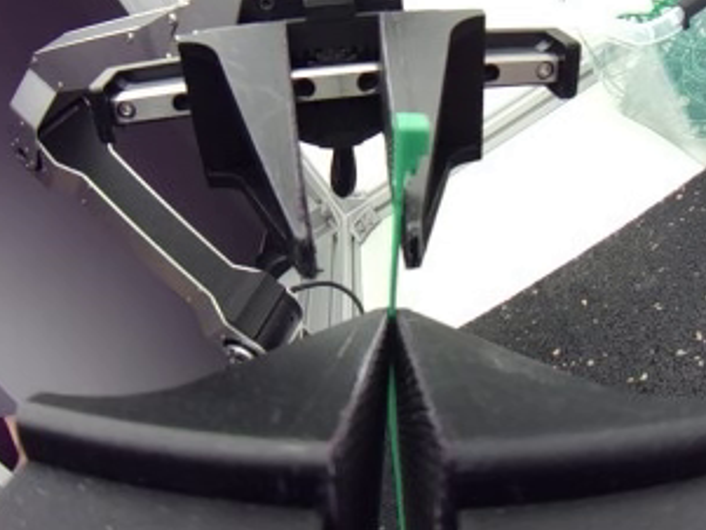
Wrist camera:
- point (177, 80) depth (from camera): 158mm
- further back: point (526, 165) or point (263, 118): Point (526, 165)
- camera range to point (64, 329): 1440mm
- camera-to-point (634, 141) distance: 558mm
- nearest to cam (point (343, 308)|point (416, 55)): Point (416, 55)
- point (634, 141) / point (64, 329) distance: 1534mm
